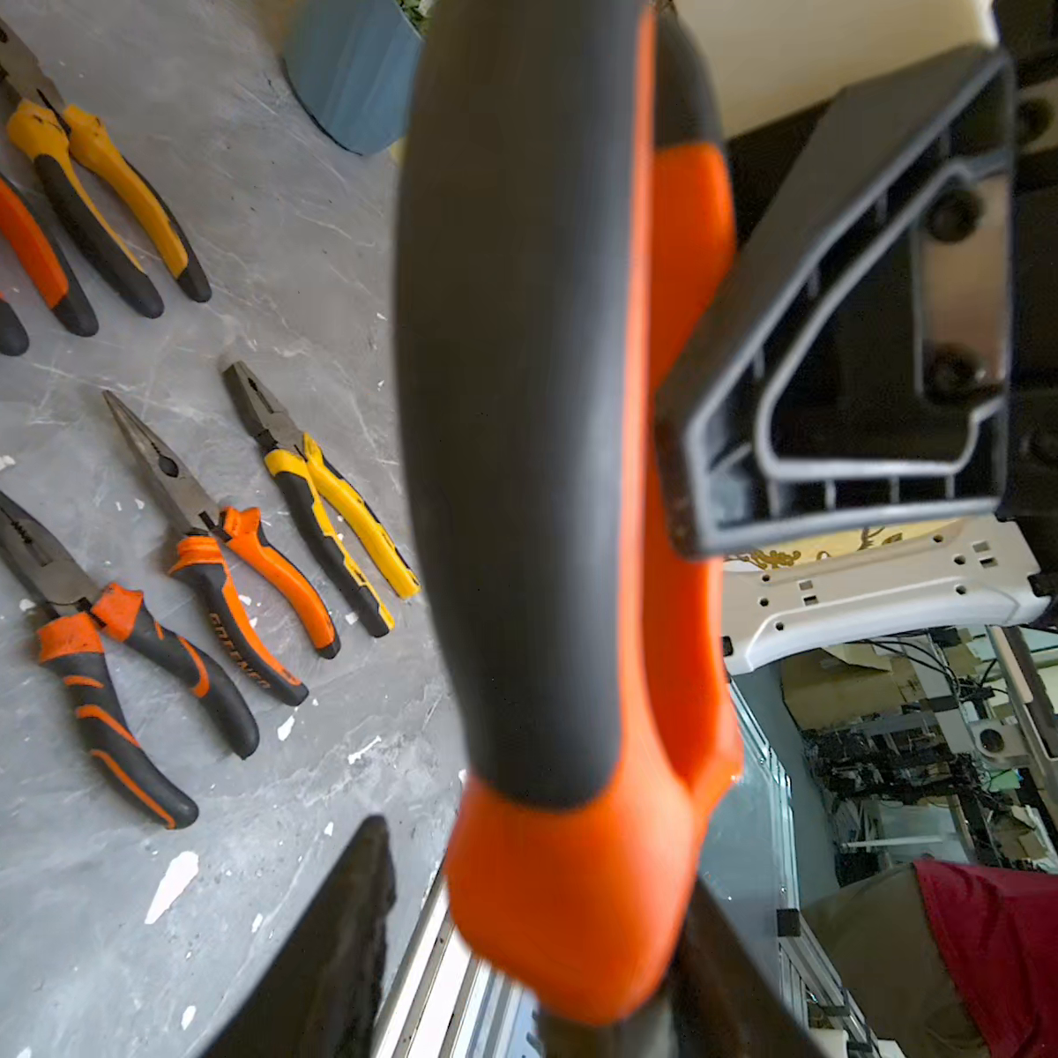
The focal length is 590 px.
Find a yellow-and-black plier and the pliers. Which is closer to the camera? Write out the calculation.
Yellow-and-black plier: pixel (300, 468), depth ≈ 35.4 cm
Pliers: pixel (235, 526), depth ≈ 30.5 cm
Depths: 30.5 < 35.4
Closer to the camera: pliers
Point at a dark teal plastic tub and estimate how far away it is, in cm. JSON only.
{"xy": [353, 49], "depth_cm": 47.4}
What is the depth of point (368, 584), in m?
0.367
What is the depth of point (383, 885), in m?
0.092
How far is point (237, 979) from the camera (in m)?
0.253
